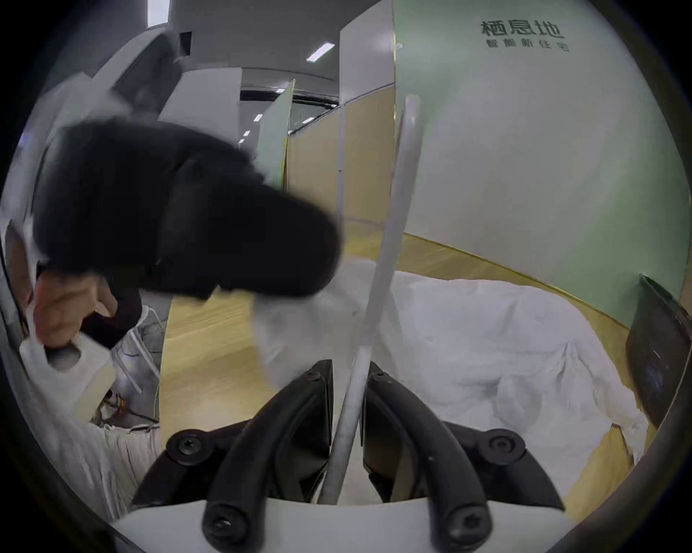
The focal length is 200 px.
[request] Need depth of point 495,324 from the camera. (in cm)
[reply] 25.8 centimeters
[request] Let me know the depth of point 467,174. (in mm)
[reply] 508 millimeters
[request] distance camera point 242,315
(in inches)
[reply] 11.9 inches
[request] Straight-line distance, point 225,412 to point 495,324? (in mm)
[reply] 374 millimeters
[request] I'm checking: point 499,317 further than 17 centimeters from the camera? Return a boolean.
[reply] true
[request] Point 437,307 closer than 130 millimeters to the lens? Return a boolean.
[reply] false
